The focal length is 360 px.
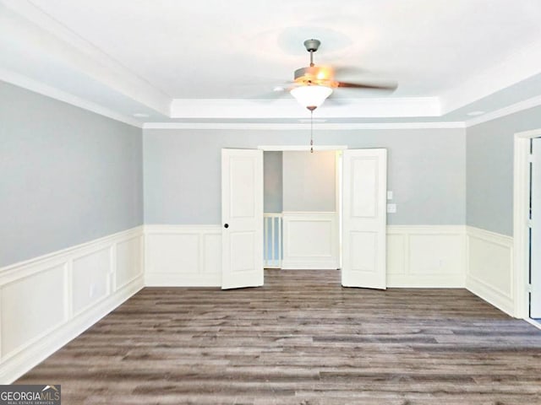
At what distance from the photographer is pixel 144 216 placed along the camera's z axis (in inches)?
214

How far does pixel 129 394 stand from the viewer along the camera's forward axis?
2.70 m

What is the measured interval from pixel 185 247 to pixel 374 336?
9.88ft

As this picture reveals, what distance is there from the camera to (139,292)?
5.20 meters

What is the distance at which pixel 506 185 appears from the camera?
4309mm

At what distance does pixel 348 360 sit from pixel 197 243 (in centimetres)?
301

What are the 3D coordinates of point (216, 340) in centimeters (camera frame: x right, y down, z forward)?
(-53, 136, 360)

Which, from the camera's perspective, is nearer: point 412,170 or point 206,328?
point 206,328

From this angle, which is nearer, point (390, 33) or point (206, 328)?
point (390, 33)

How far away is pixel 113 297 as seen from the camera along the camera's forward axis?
4.50m

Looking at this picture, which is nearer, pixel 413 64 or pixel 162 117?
pixel 413 64

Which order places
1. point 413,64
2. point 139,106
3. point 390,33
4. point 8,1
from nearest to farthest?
point 8,1
point 390,33
point 413,64
point 139,106

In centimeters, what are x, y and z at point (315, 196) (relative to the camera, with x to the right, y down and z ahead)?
(82, -12, 664)

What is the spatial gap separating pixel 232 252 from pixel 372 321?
7.19 feet

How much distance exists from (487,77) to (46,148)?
4.19 metres

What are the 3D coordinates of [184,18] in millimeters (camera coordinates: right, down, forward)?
(-560, -1205, 2379)

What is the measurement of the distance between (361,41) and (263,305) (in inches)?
128

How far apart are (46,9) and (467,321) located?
4740 mm

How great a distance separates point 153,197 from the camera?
546 centimetres

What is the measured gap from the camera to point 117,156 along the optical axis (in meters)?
4.61

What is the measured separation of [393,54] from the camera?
3.05m

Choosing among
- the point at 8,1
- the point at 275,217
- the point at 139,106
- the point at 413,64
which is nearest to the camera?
the point at 8,1

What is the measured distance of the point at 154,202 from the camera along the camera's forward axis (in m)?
5.46
